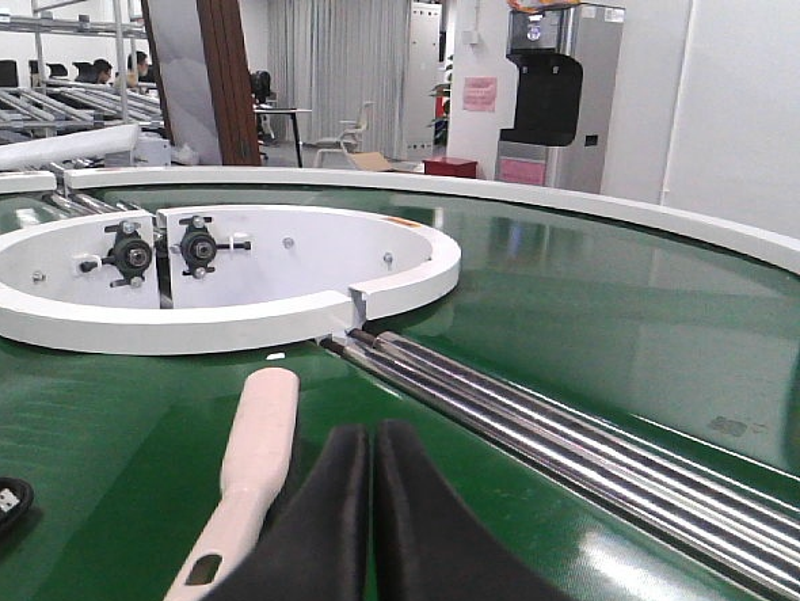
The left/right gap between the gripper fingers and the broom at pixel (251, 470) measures 59 millimetres to the left.
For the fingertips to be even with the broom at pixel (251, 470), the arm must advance 197 millimetres.
